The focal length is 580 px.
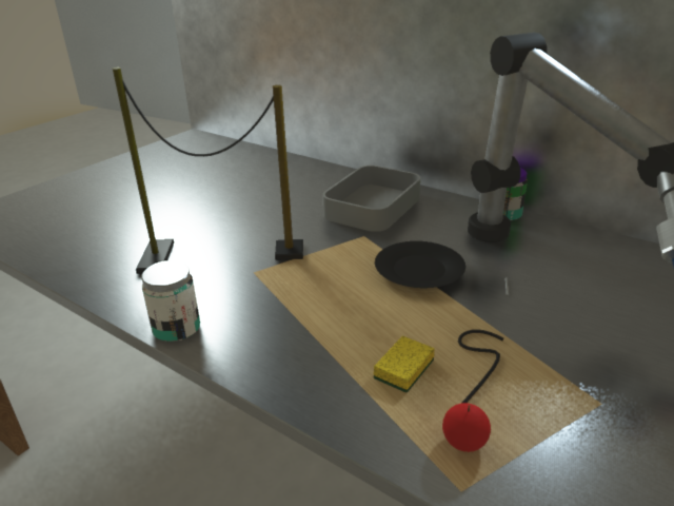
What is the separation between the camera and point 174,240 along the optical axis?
51.34 inches

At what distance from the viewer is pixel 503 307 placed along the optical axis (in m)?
1.07

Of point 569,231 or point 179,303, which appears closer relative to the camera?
point 179,303

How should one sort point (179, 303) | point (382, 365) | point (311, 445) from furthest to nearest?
point (179, 303)
point (382, 365)
point (311, 445)

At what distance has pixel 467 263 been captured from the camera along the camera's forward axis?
1.21 metres

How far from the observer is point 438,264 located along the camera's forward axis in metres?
1.20

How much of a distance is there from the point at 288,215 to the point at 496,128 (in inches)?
18.17

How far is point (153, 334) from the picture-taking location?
3.324 feet

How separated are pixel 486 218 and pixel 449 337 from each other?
0.38m

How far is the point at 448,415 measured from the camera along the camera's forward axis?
0.78m

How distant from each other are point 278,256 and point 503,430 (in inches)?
23.62

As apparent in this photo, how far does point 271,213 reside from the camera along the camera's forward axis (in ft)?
4.70

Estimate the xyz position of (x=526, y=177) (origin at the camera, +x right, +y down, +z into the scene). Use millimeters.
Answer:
(436, -174, 1328)

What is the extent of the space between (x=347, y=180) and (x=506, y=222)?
0.42 m

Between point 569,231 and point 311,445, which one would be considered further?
point 569,231

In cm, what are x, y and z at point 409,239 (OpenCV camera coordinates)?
(16.3, -3.0, 130.0)

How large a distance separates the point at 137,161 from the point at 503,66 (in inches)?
28.74

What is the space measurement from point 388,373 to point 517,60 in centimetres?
62.3

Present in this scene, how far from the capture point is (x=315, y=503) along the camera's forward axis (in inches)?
65.79

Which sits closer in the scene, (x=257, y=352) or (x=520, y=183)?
(x=257, y=352)

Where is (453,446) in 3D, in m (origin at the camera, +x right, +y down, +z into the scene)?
(0.156, 0.259, 0.773)

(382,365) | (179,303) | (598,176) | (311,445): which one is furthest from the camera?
(598,176)

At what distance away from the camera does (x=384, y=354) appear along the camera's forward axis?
0.93 m
